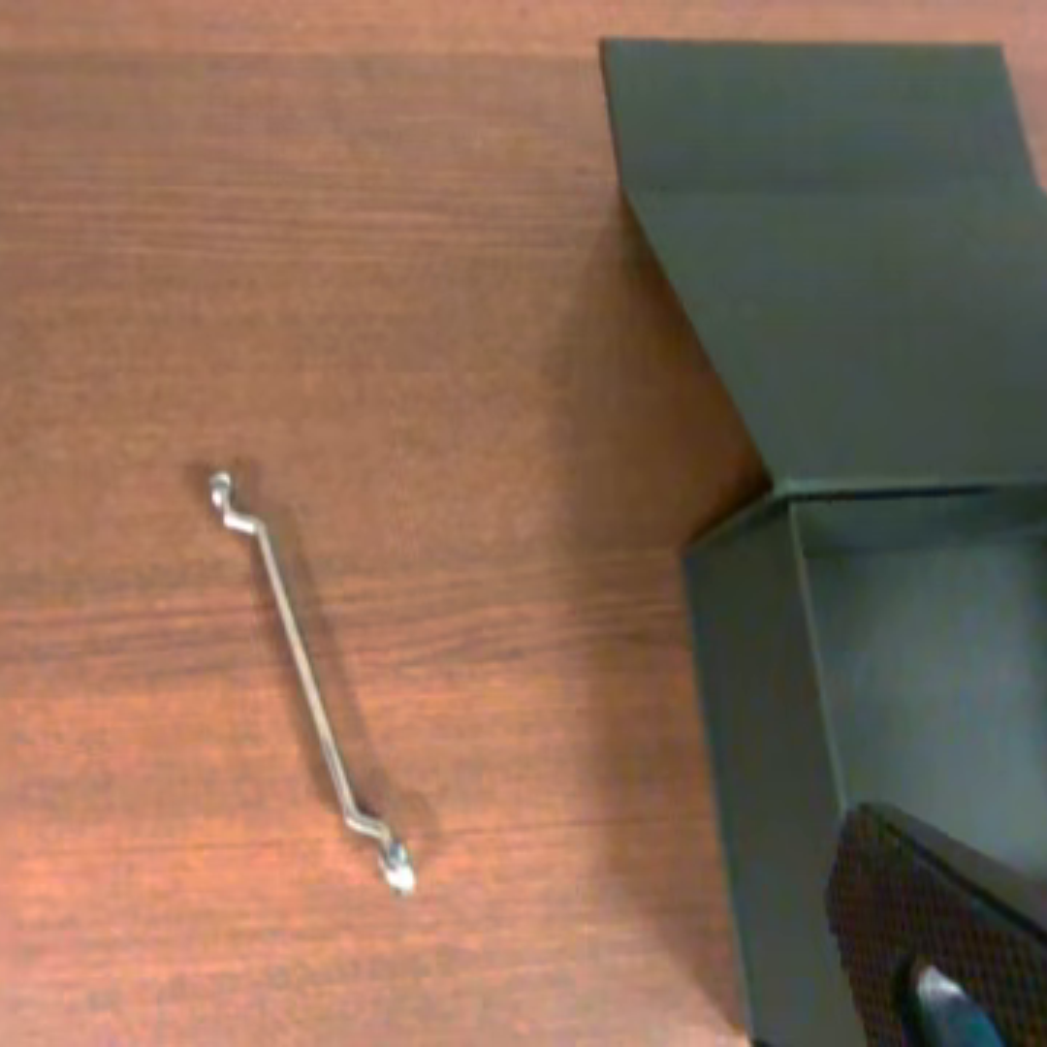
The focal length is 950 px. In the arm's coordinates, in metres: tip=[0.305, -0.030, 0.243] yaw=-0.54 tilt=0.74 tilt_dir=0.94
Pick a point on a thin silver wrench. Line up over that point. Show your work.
Thin silver wrench: at (394, 856)
Going straight down, the gripper lands at: (326, 812)
Gap right in the picture ~ 0.023 m
Gap up in the picture ~ -0.014 m
Picture right, in the arm's axes = (cos(yaw), sin(yaw)) = (cos(-0.54), sin(-0.54)) = (0.858, -0.514)
Picture up, in the arm's axes = (-sin(yaw), cos(yaw)) = (0.514, 0.858)
Move = gap right * picture right + gap up * picture up = 0.023 * (0.858, -0.514) + (-0.014) * (0.514, 0.858) = (0.013, -0.024) m
Target = tip + move = (0.305, -0.030) + (0.013, -0.024) = (0.318, -0.054) m
Length of the move = sqrt(0.013**2 + (-0.024)**2) = 0.027 m
Lined up before moving (within 0.02 m)? 0.027 >= 0.02, so no
